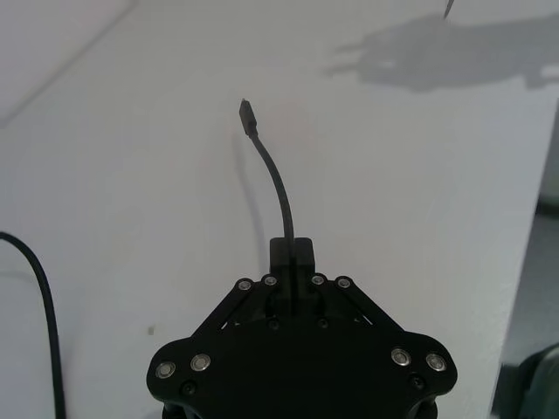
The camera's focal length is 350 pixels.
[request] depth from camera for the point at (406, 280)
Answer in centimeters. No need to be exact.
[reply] ~18 centimeters
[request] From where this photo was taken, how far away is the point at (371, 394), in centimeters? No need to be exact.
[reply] ~10 centimeters
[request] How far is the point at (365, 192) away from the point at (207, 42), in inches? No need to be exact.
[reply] ~12 inches
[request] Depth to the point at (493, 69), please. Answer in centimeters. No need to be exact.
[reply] ~25 centimeters
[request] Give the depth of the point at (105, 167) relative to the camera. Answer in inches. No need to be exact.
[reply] ~12 inches
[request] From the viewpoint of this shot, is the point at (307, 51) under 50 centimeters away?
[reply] yes
